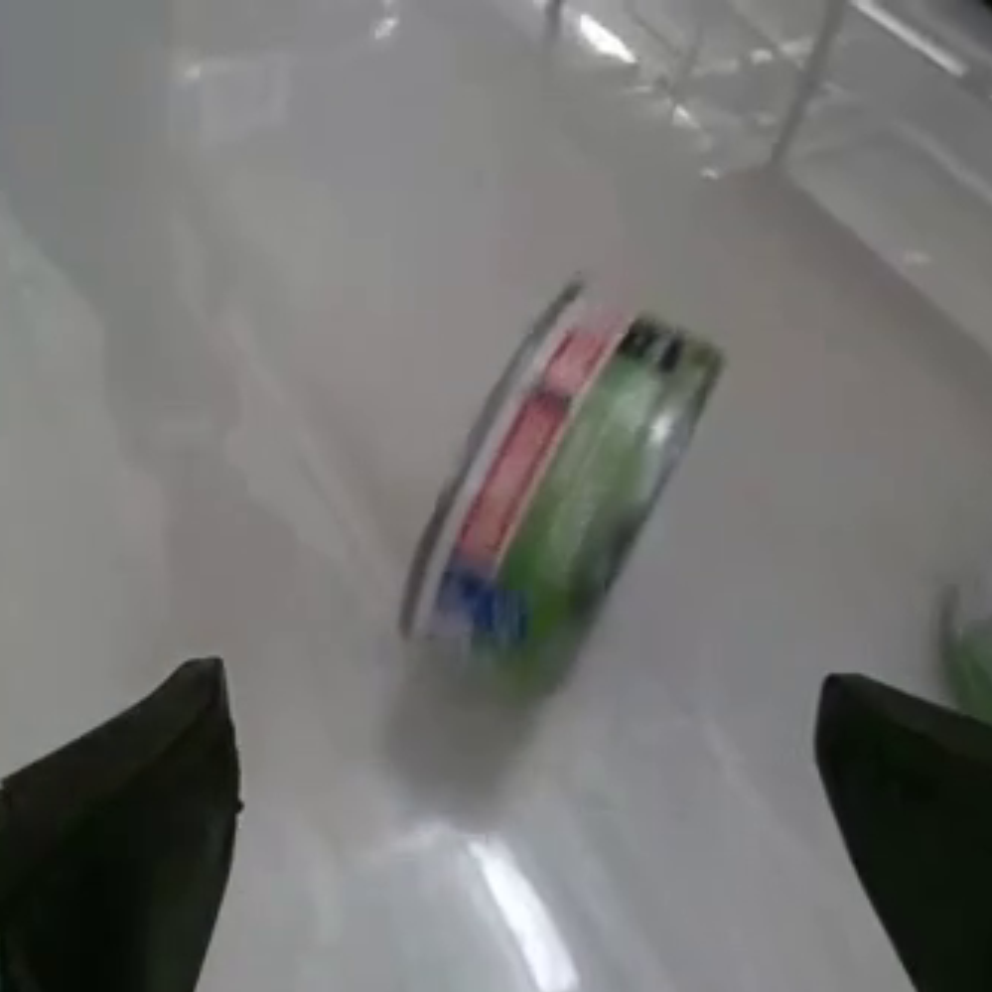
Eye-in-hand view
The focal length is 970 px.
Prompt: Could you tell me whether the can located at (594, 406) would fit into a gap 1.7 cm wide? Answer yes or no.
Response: No.

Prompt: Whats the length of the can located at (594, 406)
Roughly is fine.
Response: 7 cm.

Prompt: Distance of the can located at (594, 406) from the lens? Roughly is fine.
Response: 15 cm.

